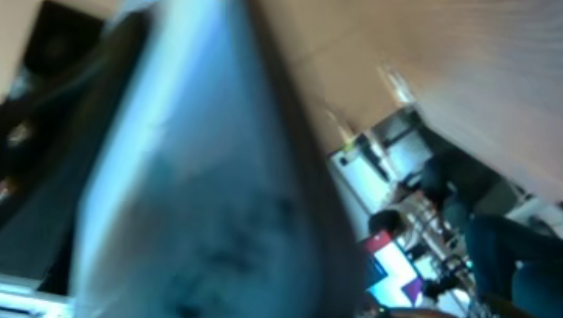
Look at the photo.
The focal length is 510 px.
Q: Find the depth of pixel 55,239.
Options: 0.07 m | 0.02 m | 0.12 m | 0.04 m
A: 0.12 m
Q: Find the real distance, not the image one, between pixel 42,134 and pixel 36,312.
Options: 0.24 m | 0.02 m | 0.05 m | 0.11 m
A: 0.05 m
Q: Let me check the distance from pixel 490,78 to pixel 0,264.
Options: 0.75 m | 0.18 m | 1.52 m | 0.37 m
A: 0.37 m
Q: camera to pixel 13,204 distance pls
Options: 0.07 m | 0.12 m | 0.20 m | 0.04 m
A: 0.12 m
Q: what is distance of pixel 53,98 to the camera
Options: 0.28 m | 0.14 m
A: 0.14 m
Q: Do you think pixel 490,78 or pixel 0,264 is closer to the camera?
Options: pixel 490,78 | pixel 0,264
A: pixel 0,264
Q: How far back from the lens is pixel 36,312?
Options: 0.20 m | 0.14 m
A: 0.14 m
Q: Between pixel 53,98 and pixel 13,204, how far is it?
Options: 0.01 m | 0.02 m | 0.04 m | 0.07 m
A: 0.04 m
